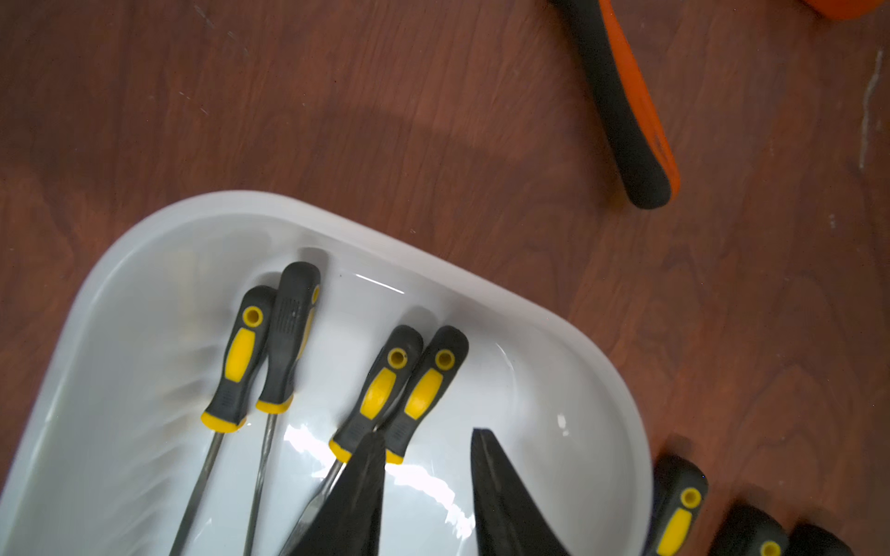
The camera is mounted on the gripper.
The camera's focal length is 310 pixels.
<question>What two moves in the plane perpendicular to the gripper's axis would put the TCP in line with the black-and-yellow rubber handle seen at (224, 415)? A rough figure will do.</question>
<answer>The sideways and vertical offset from the gripper's axis to the black-and-yellow rubber handle seen at (224, 415) is 90 mm to the left and 22 mm down.</answer>
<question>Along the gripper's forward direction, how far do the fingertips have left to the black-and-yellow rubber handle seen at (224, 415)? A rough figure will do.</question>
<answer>The black-and-yellow rubber handle seen at (224, 415): 30 mm.</answer>
